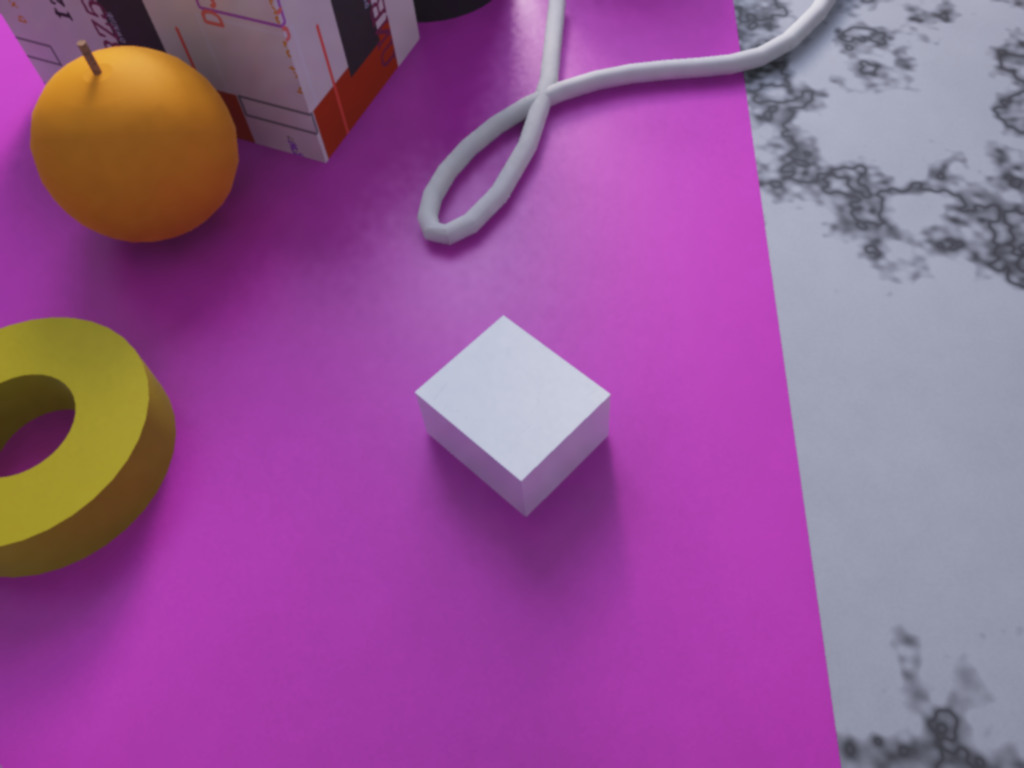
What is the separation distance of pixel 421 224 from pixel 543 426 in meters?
0.095

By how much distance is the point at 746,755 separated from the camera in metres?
0.198

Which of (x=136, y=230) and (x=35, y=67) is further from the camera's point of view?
(x=35, y=67)

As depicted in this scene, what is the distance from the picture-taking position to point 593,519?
0.231 metres

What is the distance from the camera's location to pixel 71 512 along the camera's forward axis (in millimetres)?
222

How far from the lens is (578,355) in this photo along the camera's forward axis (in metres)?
0.260

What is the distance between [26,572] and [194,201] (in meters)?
0.116

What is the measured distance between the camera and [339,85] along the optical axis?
303mm

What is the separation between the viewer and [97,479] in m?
0.226

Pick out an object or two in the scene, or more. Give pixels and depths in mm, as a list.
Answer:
- block [515,414]: 225 mm

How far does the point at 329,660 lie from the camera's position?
21.6 centimetres

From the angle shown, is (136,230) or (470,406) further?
(136,230)

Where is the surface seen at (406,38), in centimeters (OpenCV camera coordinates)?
(-4.0, -13.0, 33.5)

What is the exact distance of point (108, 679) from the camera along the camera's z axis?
21.7cm

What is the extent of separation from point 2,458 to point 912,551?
0.249 meters

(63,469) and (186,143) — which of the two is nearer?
(63,469)

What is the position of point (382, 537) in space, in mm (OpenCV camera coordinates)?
(-34, 40, 233)

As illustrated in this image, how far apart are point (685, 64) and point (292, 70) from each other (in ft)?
0.449
